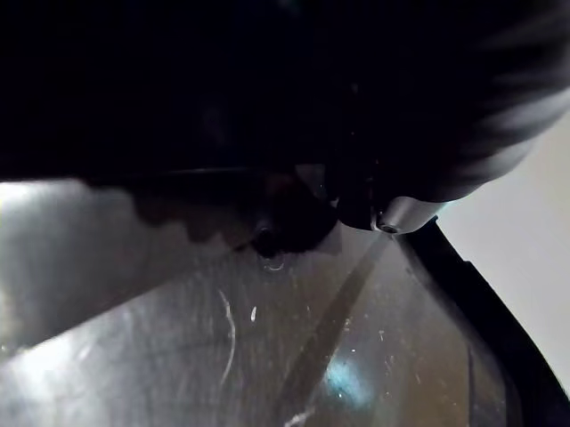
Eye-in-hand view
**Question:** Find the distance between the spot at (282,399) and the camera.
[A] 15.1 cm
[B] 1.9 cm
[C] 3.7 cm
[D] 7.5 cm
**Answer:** D

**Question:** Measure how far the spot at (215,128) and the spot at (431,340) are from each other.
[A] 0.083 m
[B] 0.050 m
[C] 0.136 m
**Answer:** C

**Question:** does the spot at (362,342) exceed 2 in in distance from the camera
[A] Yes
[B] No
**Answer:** A

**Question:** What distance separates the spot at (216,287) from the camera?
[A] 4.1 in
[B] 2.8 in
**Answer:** B

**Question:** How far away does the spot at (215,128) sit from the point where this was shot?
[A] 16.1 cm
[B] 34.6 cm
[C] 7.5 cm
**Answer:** C

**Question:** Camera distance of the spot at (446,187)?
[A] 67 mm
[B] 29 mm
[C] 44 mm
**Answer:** A

